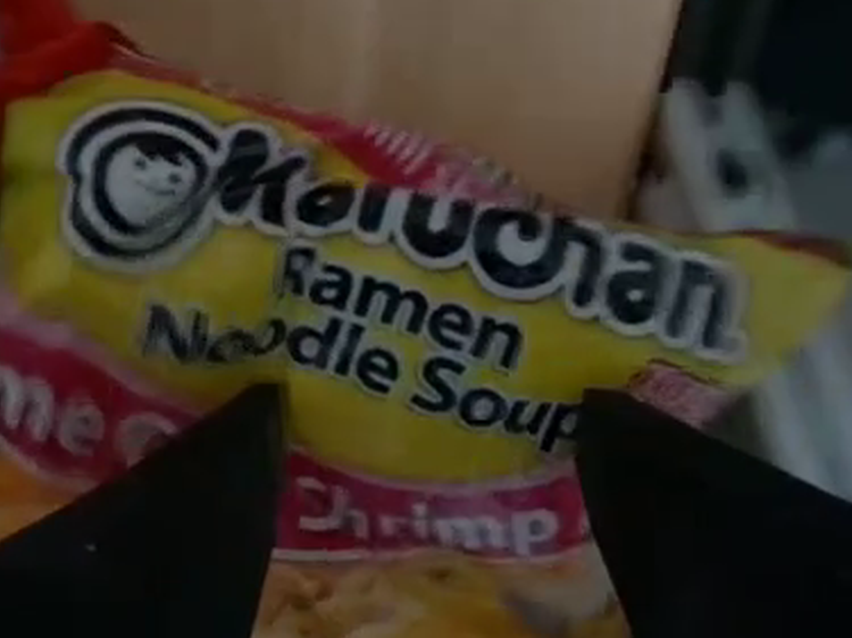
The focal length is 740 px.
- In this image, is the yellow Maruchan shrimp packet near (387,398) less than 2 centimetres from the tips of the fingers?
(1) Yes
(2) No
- 1
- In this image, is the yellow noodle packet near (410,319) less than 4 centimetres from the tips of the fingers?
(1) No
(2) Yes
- 2
